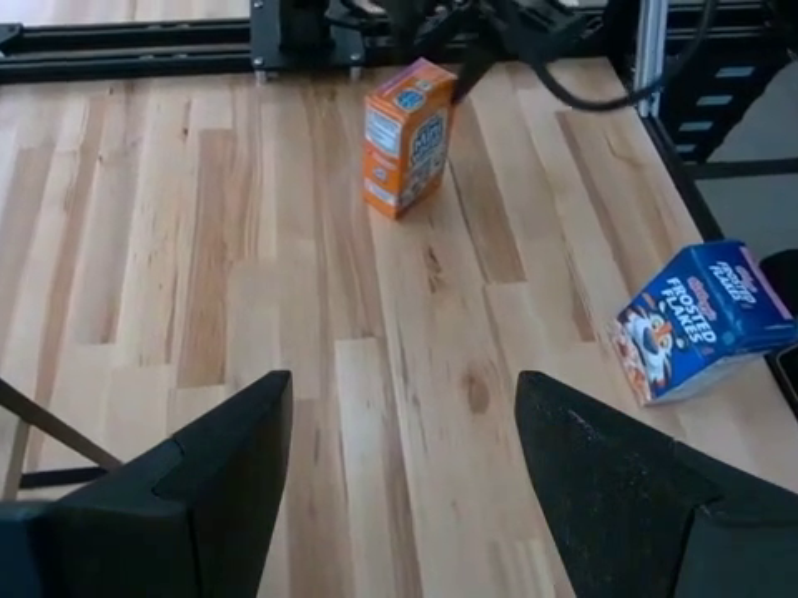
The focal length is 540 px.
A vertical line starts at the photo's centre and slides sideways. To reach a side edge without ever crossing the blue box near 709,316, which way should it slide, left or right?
left

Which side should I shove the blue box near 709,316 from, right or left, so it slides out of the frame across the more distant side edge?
right

